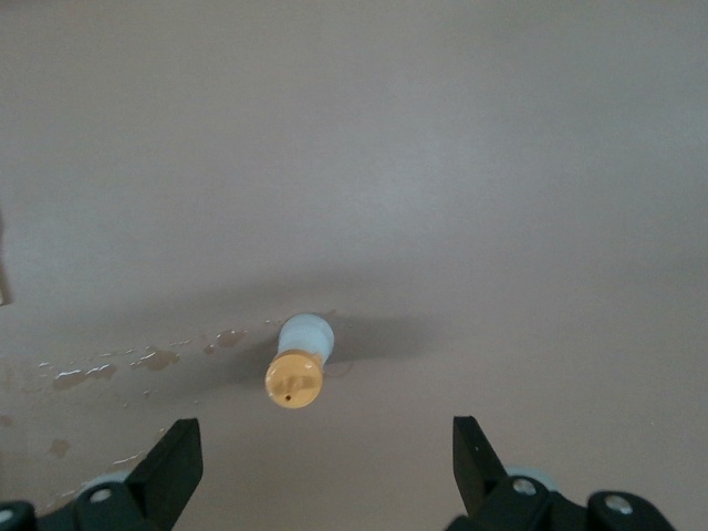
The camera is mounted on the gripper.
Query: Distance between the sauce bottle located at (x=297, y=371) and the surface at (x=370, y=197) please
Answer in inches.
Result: about 9.8 inches
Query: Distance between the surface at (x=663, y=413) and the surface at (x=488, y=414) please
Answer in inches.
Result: about 9.7 inches
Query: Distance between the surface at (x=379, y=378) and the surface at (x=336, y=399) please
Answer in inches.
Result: about 2.5 inches
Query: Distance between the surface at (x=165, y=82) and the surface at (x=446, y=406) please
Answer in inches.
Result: about 21.9 inches
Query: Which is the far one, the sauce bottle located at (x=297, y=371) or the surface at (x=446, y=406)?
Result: the surface at (x=446, y=406)
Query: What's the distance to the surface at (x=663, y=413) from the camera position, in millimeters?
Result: about 590 millimeters
